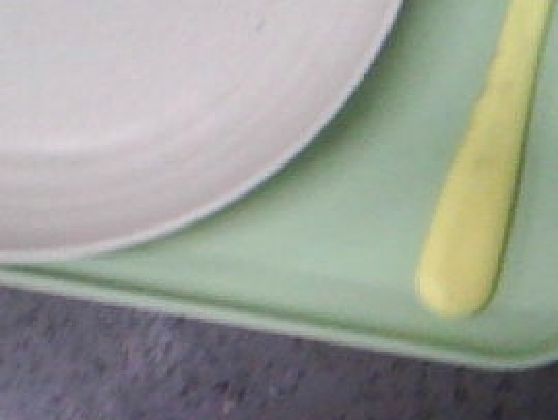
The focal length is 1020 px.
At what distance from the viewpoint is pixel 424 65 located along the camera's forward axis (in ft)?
0.99

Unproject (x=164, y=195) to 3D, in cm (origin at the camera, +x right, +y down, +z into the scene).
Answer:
(-3.1, -0.4, 28.2)

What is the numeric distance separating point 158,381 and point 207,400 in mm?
15

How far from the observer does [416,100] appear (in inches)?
11.83

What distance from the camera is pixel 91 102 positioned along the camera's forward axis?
306 millimetres

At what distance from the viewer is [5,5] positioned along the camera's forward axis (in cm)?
31.3

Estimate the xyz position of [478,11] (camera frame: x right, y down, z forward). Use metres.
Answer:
(0.059, -0.058, 0.304)

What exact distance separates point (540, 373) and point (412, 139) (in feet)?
0.25

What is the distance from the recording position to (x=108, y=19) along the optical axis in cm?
31.0

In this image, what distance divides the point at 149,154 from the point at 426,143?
81 mm

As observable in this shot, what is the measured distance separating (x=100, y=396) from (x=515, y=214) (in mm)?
131

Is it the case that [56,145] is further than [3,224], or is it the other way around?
[56,145]

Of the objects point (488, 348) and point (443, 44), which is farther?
point (443, 44)

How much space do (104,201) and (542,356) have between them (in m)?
0.13

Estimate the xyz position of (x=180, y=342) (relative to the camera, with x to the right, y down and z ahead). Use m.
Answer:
(-0.028, 0.038, 0.294)

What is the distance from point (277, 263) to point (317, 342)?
1.00 inches

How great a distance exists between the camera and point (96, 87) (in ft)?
1.01

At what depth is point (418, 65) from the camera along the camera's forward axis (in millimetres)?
302

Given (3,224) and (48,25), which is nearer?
(3,224)

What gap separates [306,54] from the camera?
300 mm

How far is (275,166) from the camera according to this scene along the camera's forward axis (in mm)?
267
